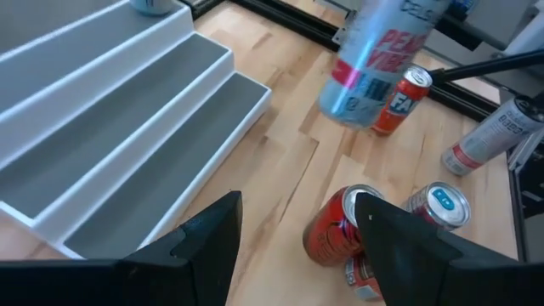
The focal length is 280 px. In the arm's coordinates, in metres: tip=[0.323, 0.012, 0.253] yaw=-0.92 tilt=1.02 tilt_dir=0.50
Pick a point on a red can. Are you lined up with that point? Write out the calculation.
Red can: pixel (412, 87)
Spot straight below the gripper: below the image
Gap right in the image ≈ 0.242 m
Gap up in the image ≈ 0.295 m
Image right, in the arm's axes = (cos(yaw), sin(yaw)) = (cos(-0.92), sin(-0.92)) = (0.606, -0.796)
Image up, in the arm's axes = (-sin(yaw), cos(yaw)) = (0.796, 0.606)
Move = gap right * image right + gap up * image up = 0.242 * (0.606, -0.796) + 0.295 * (0.796, 0.606) = (0.381, -0.014) m
New position = tip + move = (0.323, 0.012) + (0.381, -0.014) = (0.704, -0.002) m
Length of the move = sqrt(0.381^2 + (-0.014)^2) = 0.381 m
Lined up (within 0.02 m)? 0.381 >= 0.02, so no
